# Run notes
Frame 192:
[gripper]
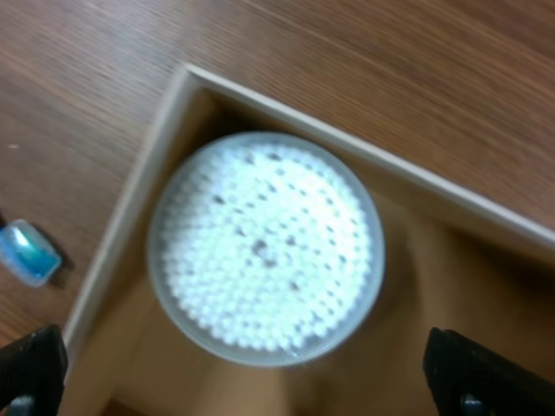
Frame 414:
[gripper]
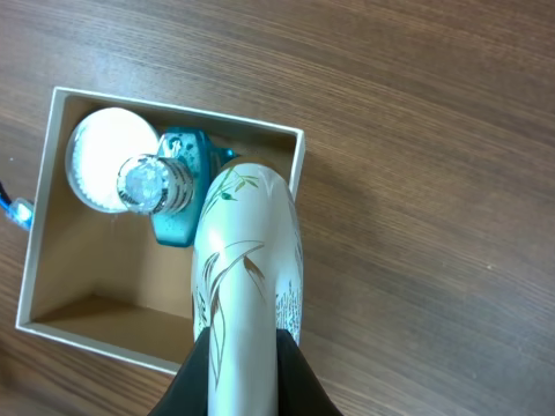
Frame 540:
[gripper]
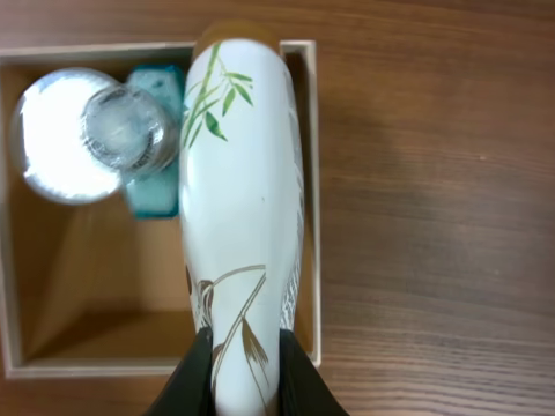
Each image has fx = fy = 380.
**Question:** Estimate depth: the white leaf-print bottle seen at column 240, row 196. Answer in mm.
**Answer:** 86 millimetres

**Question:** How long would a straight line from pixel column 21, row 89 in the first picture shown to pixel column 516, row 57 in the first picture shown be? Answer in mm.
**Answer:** 275 millimetres

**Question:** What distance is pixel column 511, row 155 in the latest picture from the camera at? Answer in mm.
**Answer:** 324 millimetres

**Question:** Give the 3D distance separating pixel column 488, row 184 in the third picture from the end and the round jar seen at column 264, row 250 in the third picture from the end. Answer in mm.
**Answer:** 142 millimetres

